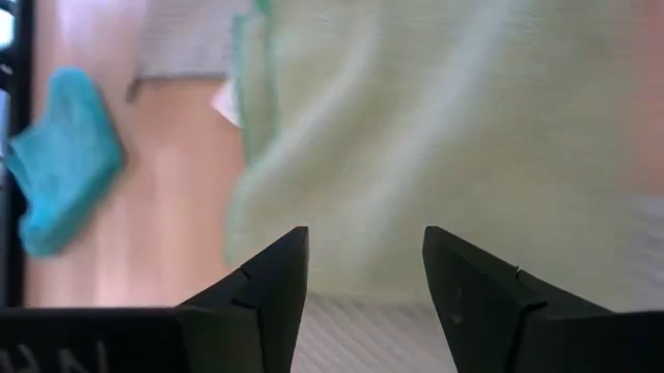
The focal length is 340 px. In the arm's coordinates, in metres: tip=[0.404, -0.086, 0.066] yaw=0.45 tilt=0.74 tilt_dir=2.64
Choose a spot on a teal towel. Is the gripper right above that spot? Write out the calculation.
Teal towel: pixel (63, 162)
Going straight down, the gripper lands at: (421, 255)
Offset right in the image ≈ -0.355 m
Offset up in the image ≈ 0.102 m
Image right, in the arm's axes = (cos(yaw), sin(yaw)) = (cos(0.45), sin(0.45)) = (0.900, 0.435)
Image up, in the arm's axes = (-sin(yaw), cos(yaw)) = (-0.435, 0.900)
Move = offset right * image right + offset up * image up = -0.355 * (0.900, 0.435) + 0.102 * (-0.435, 0.900) = (-0.364, -0.063) m
New position = tip + move = (0.404, -0.086) + (-0.364, -0.063) = (0.040, -0.149) m
Distance to move = sqrt((-0.364)^2 + (-0.063)^2) = 0.369 m
Lined up (within 0.02 m)? 0.369 >= 0.02, so no
